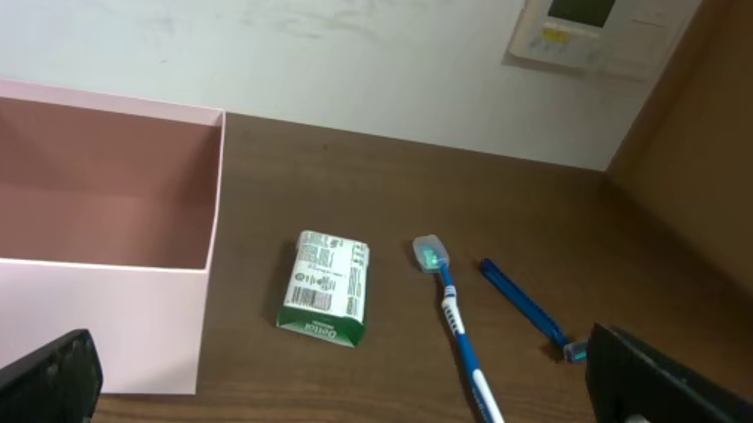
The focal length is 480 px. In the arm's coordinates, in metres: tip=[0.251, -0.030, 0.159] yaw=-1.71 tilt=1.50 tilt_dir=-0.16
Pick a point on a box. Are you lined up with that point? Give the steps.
Box: at (39, 187)
Where the gripper would land if lowered straight down: below the picture
Error right in the picture ≈ -0.210 m
Error up in the picture ≈ 0.275 m
Picture right, in the arm's axes = (cos(yaw), sin(yaw)) = (cos(-1.71), sin(-1.71)) = (-0.139, -0.990)
Picture up, in the arm's axes = (-sin(yaw), cos(yaw)) = (0.990, -0.139)
Move = error right × picture right + error up × picture up = -0.210 × (-0.139, -0.990) + 0.275 × (0.990, -0.139) = (0.301, 0.170) m
Target = tip + move = (0.251, -0.030) + (0.301, 0.170) = (0.552, 0.140) m
Length of the move = √(0.301² + 0.170²) = 0.346 m
Lined up (within 0.02 m)? 0.346 ≥ 0.02, so no
